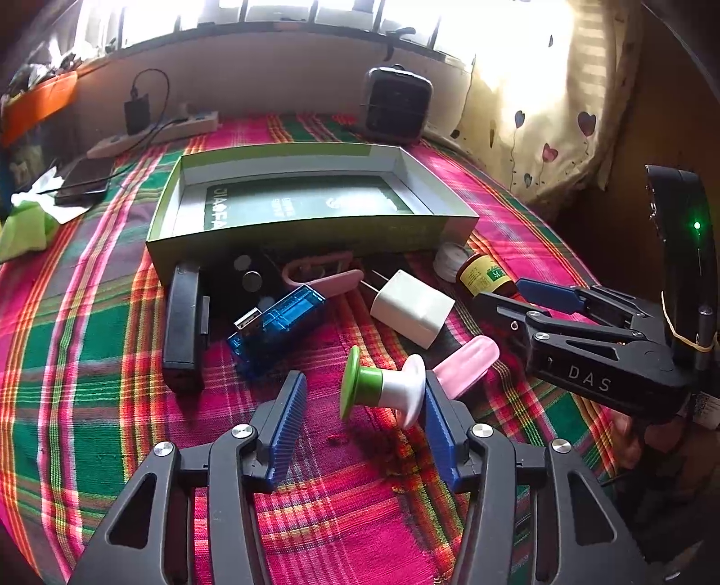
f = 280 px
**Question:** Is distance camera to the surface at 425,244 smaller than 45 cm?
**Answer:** yes

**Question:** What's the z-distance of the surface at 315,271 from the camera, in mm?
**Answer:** 161 mm

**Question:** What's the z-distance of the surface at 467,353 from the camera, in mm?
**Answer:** 132 mm

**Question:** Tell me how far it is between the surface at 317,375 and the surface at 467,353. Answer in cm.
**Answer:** 7.6 cm

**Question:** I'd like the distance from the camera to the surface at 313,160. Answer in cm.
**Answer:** 26.2 cm

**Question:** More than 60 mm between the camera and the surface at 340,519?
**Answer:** yes

